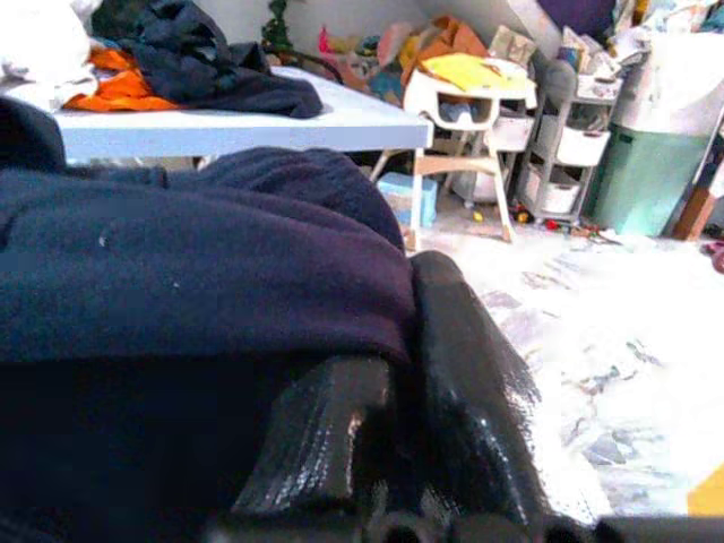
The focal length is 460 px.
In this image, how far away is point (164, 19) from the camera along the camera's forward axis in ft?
2.135

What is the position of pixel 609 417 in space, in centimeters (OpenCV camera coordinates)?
(61.8, 37.7, 114.1)

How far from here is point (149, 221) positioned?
6.8cm

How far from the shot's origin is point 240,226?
0.067m

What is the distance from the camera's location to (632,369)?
4.305ft

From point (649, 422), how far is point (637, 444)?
0.098 m

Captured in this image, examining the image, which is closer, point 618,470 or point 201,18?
point 201,18

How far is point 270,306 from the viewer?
0.064 m

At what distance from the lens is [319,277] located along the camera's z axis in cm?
6.7

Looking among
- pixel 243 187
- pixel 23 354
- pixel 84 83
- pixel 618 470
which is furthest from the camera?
pixel 618 470

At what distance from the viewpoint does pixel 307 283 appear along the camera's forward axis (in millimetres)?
66

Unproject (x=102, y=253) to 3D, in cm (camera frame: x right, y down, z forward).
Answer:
(-3.7, -0.2, 6.5)

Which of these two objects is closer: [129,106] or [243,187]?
[243,187]

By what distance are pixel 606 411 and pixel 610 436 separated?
84mm

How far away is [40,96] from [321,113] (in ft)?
1.213

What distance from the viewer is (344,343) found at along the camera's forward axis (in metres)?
0.063

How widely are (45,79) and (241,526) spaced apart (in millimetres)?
683

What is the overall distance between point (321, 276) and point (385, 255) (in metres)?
0.019

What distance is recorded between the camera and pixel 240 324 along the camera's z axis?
63 mm

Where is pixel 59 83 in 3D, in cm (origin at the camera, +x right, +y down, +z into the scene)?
(-37.1, -22.5, 56.2)

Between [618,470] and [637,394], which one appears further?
[637,394]

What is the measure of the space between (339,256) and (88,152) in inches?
23.45

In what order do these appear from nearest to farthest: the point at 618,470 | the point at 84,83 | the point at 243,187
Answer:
1. the point at 243,187
2. the point at 84,83
3. the point at 618,470
